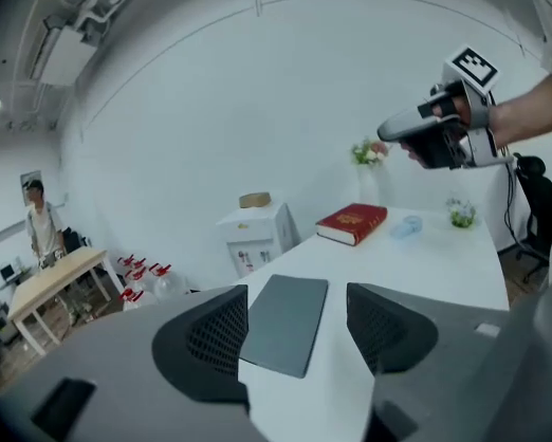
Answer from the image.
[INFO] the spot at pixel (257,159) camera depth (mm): 936
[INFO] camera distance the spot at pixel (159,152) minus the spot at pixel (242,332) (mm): 1019
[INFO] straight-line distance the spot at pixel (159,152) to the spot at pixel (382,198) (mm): 1677
